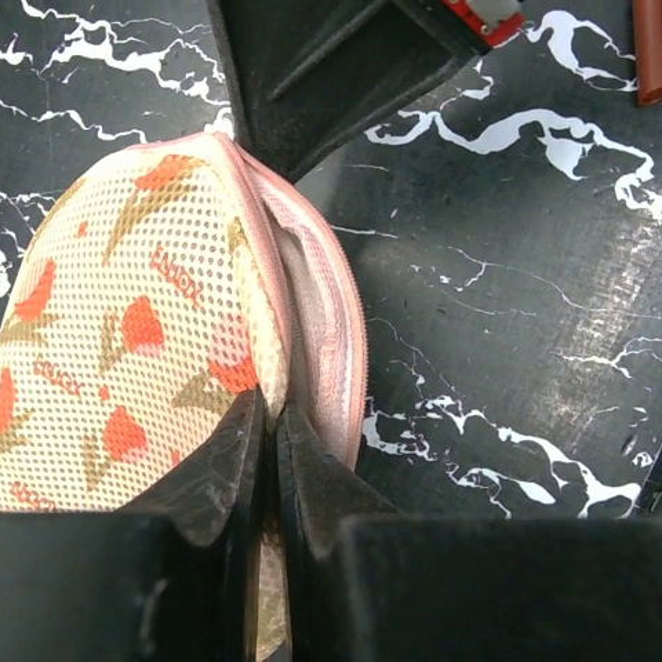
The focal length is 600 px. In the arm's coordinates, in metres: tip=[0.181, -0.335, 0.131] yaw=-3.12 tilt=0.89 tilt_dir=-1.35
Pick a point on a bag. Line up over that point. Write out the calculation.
Bag: pixel (185, 295)
Spot straight below the gripper: (341, 377)
Gap right in the image ≈ -0.026 m
Gap up in the image ≈ 0.030 m
Image right, in the arm's axes = (cos(yaw), sin(yaw)) = (cos(-3.12), sin(-3.12)) = (-1.000, -0.022)
Image up, in the arm's axes = (-sin(yaw), cos(yaw)) = (0.022, -1.000)
Move = gap right * image right + gap up * image up = -0.026 * (-1.000, -0.022) + 0.030 * (0.022, -1.000) = (0.027, -0.029) m
Goal = tip + move = (0.181, -0.335) + (0.027, -0.029) = (0.208, -0.364) m
Distance to move = sqrt(0.027^2 + (-0.029)^2) = 0.040 m
Already lined up (within 0.02 m)? 0.040 >= 0.02, so no
